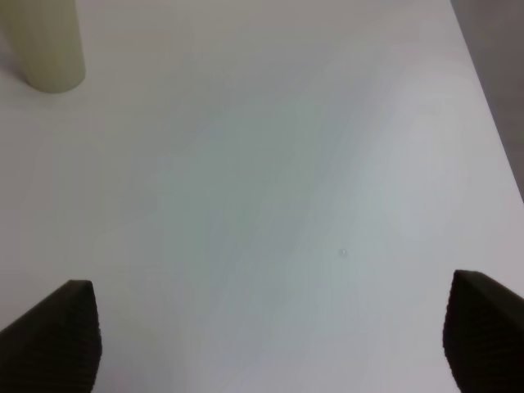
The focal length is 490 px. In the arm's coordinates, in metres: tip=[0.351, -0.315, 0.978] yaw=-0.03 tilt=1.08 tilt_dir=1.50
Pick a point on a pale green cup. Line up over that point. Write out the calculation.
Pale green cup: pixel (45, 45)
Spot straight below the gripper: below the image
Offset right in the image ≈ -0.171 m
Offset up in the image ≈ 0.311 m
Image right, in the arm's axes = (cos(yaw), sin(yaw)) = (cos(-0.03), sin(-0.03)) = (1.000, -0.030)
Image up, in the arm's axes = (-sin(yaw), cos(yaw)) = (0.030, 1.000)
Move = offset right * image right + offset up * image up = -0.171 * (1.000, -0.030) + 0.311 * (0.030, 1.000) = (-0.162, 0.316) m
Target = tip + move = (0.351, -0.315) + (-0.162, 0.316) = (0.189, 0.001) m
Distance to move = sqrt((-0.162)^2 + 0.316^2) = 0.355 m
Lined up to begin with (within 0.02 m)? 0.355 >= 0.02, so no
